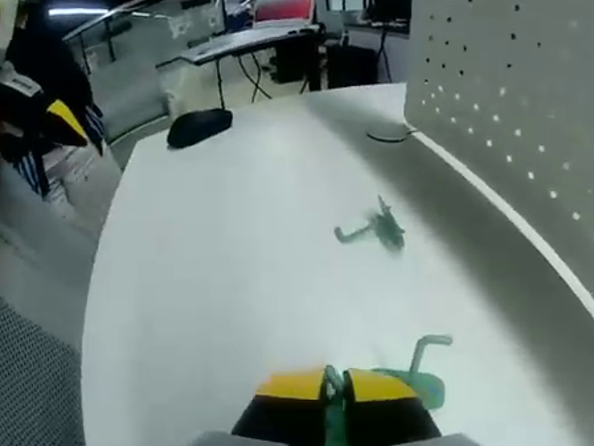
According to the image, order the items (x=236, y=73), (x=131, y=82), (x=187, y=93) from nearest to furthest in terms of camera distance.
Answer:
(x=131, y=82), (x=187, y=93), (x=236, y=73)

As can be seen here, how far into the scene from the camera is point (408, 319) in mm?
150

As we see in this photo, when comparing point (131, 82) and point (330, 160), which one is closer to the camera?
point (330, 160)

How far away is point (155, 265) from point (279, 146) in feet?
0.631

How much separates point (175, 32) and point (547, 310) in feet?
21.665

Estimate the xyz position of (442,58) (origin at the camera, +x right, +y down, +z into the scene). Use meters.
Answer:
(0.138, -0.167, 0.216)

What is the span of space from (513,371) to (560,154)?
154 millimetres

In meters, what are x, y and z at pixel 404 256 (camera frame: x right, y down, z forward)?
(0.075, 0.023, 0.186)

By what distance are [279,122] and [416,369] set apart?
0.347 meters

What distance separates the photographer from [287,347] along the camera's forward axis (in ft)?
0.489

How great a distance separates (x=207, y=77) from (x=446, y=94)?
4549mm

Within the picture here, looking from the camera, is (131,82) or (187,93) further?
(187,93)

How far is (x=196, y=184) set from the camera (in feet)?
0.934

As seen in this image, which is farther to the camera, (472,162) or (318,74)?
(318,74)

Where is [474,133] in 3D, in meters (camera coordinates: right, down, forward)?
(0.162, -0.088, 0.214)

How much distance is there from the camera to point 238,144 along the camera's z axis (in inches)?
13.33

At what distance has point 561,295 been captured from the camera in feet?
0.439

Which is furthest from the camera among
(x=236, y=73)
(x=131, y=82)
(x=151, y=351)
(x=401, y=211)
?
(x=236, y=73)

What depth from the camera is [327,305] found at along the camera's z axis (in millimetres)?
166

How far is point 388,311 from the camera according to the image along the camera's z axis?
15.7cm

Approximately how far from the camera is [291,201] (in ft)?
0.795

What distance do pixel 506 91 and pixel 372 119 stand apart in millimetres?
208

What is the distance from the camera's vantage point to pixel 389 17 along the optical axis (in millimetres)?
2103
